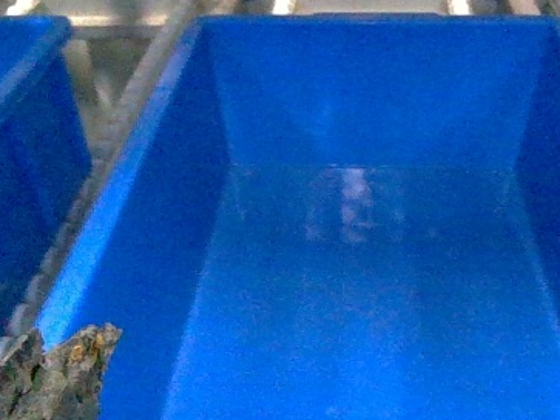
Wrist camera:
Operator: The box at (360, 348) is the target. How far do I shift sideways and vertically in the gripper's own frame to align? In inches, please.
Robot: 1.2 inches to the right and 11.3 inches down
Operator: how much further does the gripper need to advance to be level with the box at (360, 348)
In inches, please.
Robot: approx. 12.4 inches
